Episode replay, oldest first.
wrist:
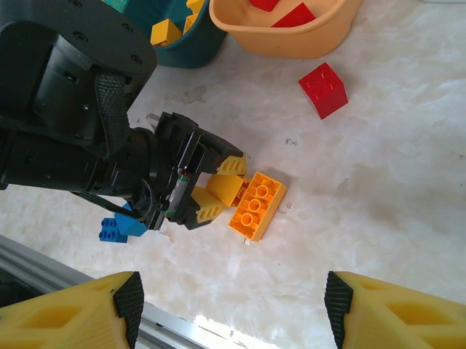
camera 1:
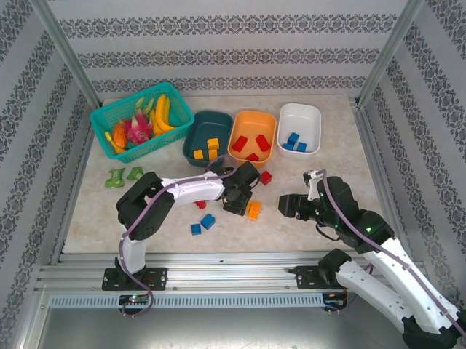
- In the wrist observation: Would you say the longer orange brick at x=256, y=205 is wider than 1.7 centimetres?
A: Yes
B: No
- A
